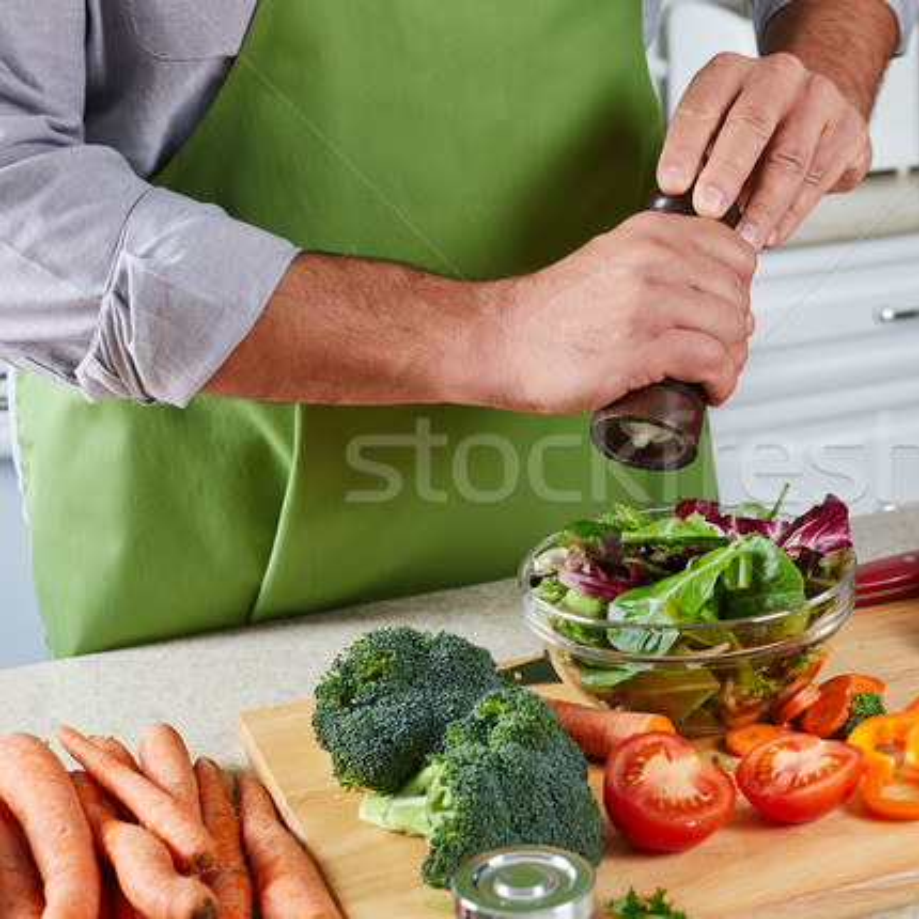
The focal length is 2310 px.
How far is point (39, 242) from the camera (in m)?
1.213
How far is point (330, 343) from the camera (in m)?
1.248
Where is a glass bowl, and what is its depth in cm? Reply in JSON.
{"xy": [702, 663], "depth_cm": 119.7}
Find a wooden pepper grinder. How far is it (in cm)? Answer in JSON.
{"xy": [657, 405], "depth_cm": 127.1}
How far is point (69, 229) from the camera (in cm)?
121.2
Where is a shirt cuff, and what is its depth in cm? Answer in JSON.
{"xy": [178, 300], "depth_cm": 120.5}
